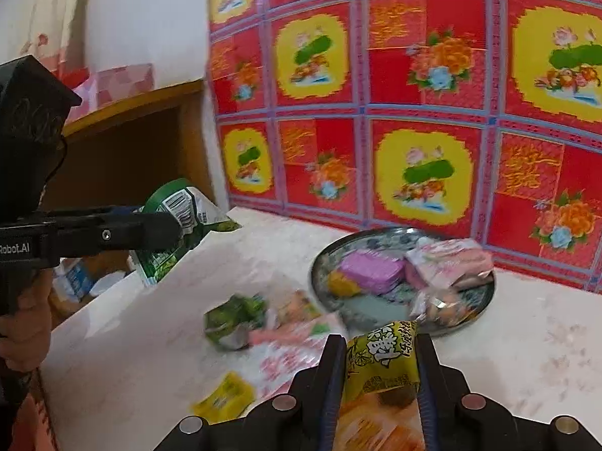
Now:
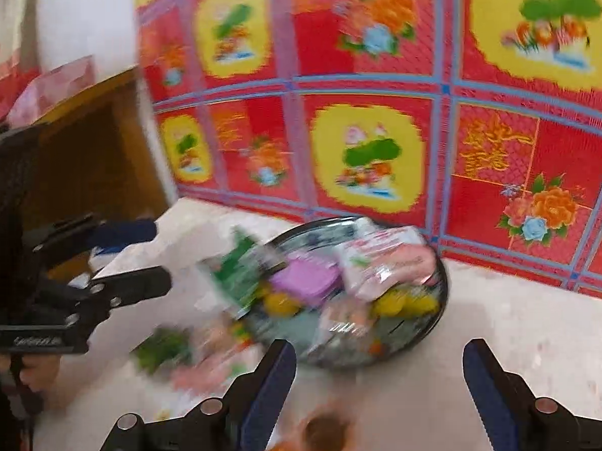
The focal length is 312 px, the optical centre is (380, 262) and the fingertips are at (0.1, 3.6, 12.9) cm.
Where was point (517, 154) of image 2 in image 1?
[546, 174]
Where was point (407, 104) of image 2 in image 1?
[461, 132]
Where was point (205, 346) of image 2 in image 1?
[281, 315]
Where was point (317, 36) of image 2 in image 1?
[390, 71]
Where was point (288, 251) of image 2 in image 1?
[353, 250]
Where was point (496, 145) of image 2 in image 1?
[530, 167]
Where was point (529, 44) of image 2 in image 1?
[555, 87]
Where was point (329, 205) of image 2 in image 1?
[384, 218]
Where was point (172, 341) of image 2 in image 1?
[249, 307]
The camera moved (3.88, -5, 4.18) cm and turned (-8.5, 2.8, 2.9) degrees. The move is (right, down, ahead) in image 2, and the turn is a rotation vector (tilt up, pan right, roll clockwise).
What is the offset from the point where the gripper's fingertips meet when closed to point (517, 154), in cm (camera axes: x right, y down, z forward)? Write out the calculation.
Same point in image 1: (546, 174)
Lens distortion: too large to triangulate
Depth by eye ≈ 21.8 cm
Right of the camera ≈ 10.7 cm
Down from the camera ≈ -8.5 cm
From the fingertips = (right, down, depth) - fingertips = (10.7, -8.5, 21.8) - (0.1, 3.6, 12.9) = (10.6, -12.1, 8.9) cm
Between the fingers? no
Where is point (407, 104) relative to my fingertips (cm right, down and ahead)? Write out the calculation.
Same point in image 1: (461, 132)
Lens distortion: too large to triangulate
Depth by eye ≈ 22.8 cm
Right of the camera ≈ 2.2 cm
Down from the camera ≈ -12.8 cm
From the fingertips = (right, down, depth) - fingertips = (2.2, -12.8, 22.8) - (0.1, 3.6, 12.9) = (2.1, -16.4, 9.9) cm
Between the fingers? no
